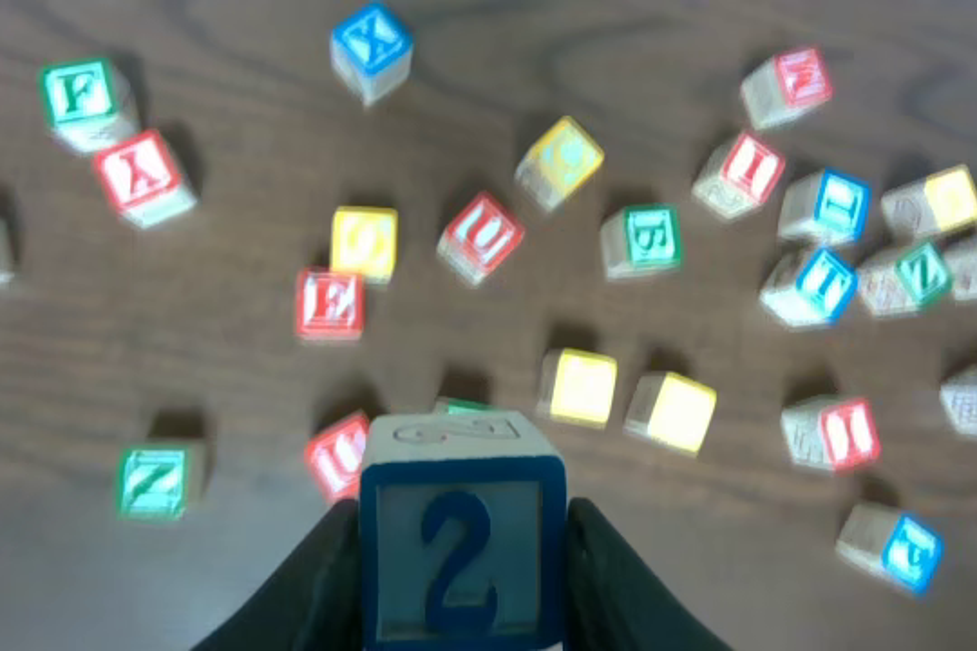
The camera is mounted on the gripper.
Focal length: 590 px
[request] i wonder if the yellow cube located at column 362, row 225 is wider than 7.4 centimeters
[reply] nope
[request] Please compare the yellow cube located at column 362, row 225 and the green-printed cube located at column 921, row 268 and say which is nearer to the camera.
[reply] The closer one is the yellow cube.
